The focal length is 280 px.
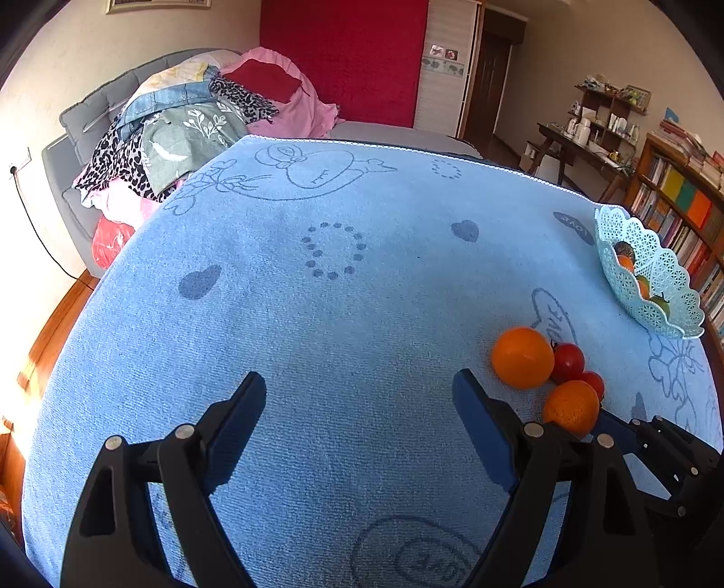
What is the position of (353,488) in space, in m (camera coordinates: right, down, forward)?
(-0.003, 0.090, 0.111)

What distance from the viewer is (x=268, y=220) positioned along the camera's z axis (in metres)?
0.23

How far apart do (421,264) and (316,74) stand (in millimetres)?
3074

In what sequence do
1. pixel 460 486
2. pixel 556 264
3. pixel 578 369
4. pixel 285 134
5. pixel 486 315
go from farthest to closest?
pixel 285 134
pixel 556 264
pixel 486 315
pixel 578 369
pixel 460 486

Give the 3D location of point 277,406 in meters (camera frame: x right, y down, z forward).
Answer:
(-0.043, 0.056, 0.134)

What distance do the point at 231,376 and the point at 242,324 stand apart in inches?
1.41

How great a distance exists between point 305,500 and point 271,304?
12.1 centimetres

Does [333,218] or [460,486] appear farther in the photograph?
[333,218]

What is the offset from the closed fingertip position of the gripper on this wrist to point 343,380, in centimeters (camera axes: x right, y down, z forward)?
(-0.8, 1.0, 1.8)

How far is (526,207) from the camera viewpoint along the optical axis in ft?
1.04

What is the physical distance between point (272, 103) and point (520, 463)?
1.50 m

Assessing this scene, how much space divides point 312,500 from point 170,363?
114 mm

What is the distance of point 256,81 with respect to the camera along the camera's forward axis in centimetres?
114.0

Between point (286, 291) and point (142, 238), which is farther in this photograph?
point (142, 238)

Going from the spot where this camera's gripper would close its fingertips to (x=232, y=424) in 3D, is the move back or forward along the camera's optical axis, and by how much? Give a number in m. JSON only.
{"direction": "back", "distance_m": 0.052}

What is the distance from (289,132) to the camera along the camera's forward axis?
1.10m

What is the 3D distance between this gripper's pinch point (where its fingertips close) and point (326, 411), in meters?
0.03

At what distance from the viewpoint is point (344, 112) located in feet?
8.07

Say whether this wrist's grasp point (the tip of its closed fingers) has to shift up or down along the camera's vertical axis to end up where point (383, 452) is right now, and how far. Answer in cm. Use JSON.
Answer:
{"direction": "down", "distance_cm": 4.2}

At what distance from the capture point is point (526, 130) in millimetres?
2841

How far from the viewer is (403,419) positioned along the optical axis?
0.14m

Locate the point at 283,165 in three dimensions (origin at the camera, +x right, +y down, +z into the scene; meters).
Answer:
(-0.094, -0.167, 0.310)

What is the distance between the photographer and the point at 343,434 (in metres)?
0.13

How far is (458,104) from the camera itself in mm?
2520

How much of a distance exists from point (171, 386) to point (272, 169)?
27.2 cm

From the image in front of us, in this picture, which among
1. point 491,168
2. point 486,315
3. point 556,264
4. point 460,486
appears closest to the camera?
point 460,486

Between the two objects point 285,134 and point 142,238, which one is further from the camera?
point 285,134
